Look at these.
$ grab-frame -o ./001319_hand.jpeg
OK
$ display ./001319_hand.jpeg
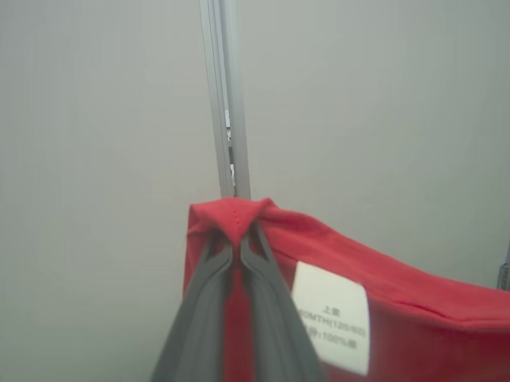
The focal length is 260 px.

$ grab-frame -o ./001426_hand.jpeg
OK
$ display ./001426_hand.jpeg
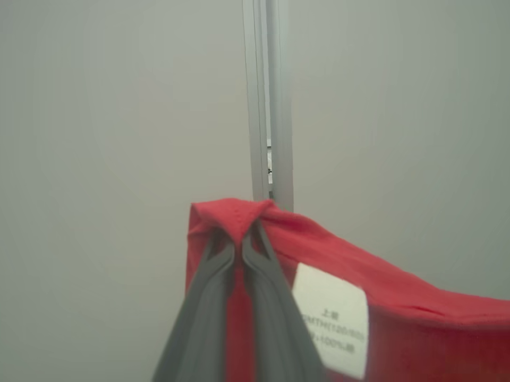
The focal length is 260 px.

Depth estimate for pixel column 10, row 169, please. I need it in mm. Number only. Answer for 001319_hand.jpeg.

500

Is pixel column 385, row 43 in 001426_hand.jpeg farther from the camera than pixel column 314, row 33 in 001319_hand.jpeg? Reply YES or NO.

NO

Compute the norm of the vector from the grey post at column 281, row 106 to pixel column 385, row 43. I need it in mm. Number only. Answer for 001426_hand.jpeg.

224

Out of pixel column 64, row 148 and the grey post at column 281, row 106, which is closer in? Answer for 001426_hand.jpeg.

pixel column 64, row 148

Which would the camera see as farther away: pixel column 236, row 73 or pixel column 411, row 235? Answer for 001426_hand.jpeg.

pixel column 411, row 235

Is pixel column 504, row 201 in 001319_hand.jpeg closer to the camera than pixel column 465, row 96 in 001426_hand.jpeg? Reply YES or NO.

NO

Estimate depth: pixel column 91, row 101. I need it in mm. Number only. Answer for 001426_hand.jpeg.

375

